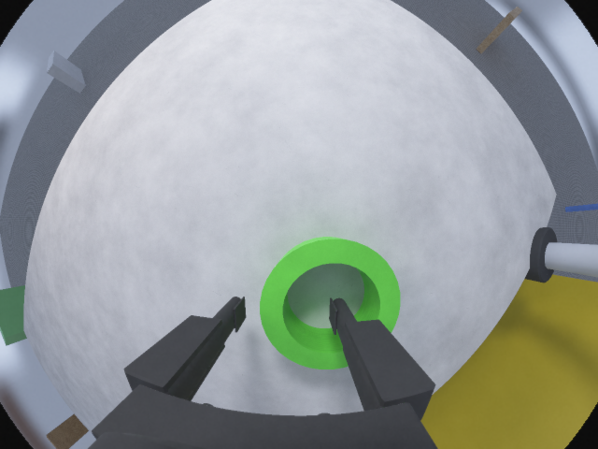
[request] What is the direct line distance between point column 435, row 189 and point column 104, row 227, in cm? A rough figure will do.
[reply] The distance is about 42 cm.
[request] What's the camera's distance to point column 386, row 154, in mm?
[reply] 203 mm, roughly.
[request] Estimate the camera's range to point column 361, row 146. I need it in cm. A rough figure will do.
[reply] Point column 361, row 146 sits about 20 cm away.
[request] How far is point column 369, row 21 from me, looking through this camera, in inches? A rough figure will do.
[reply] Maybe 8 in.
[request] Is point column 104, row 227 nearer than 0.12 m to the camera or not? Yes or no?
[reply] No.
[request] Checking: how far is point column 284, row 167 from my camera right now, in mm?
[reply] 205 mm from the camera.
